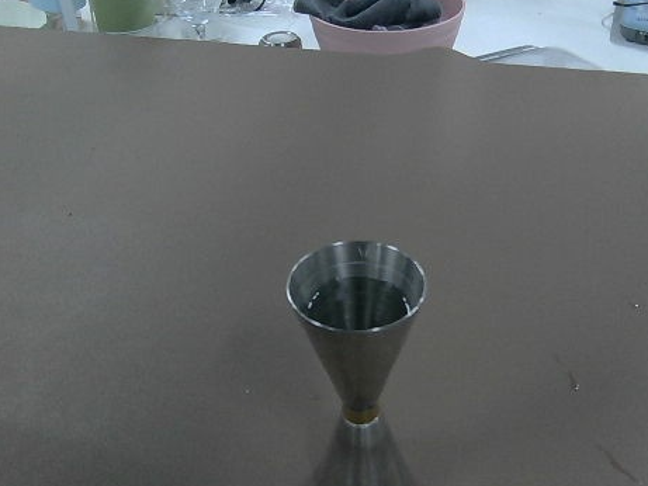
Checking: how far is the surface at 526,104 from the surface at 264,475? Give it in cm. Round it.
40 centimetres
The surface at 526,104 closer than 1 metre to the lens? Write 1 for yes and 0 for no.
1
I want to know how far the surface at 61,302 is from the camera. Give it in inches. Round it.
15 inches
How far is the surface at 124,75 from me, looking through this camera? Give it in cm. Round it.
65 centimetres
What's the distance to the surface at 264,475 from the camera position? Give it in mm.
296 millimetres
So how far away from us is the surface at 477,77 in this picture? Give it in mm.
606 millimetres
